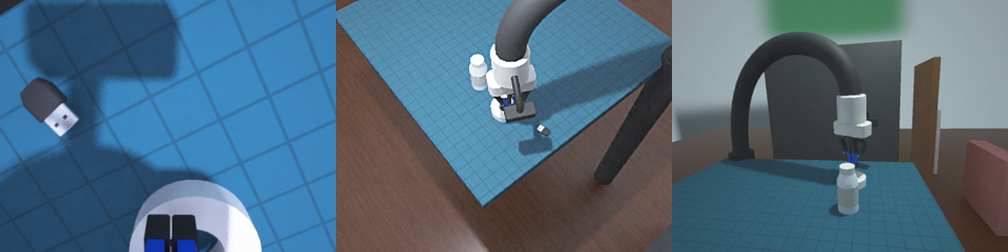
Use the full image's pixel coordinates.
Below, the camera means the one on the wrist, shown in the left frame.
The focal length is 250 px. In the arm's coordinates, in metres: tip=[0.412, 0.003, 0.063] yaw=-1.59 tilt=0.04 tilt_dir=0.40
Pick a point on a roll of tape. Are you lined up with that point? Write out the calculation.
Roll of tape: at (208, 212)
Where the gripper would land: (171, 214)
Gap right in the picture: about 0.018 m
Gap up in the picture: about 0.001 m
Picture right, in the arm's axes = (cos(yaw), sin(yaw)) = (cos(-1.59), sin(-1.59)) = (-0.019, -1.000)
Picture up, in the arm's axes = (-sin(yaw), cos(yaw)) = (1.000, -0.019)
Move = gap right * picture right + gap up * picture up = 0.018 * (-0.019, -1.000) + 0.001 * (1.000, -0.019) = (0.001, -0.018) m
Target = tip + move = (0.412, 0.003) + (0.001, -0.018) = (0.413, -0.015) m
Length of the move = sqrt(0.001^2 + (-0.018)^2) = 0.018 m
Lined up (within 0.02 m)? 0.018 < 0.02, so yes
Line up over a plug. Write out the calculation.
Plug: at (48, 105)
Where the gripper would land: (171, 214)
Gap right in the picture: about -0.063 m
Gap up in the picture: about 0.052 m
Picture right, in the arm's axes = (cos(yaw), sin(yaw)) = (cos(-1.59), sin(-1.59)) = (-0.019, -1.000)
Picture up, in the arm's axes = (-sin(yaw), cos(yaw)) = (1.000, -0.019)
Move = gap right * picture right + gap up * picture up = -0.063 * (-0.019, -1.000) + 0.052 * (1.000, -0.019) = (0.053, 0.062) m
Target = tip + move = (0.412, 0.003) + (0.053, 0.062) = (0.465, 0.065) m
Length of the move = sqrt(0.053^2 + 0.062^2) = 0.082 m
Lined up to begin with (within 0.02 m)? 0.082 >= 0.02, so no
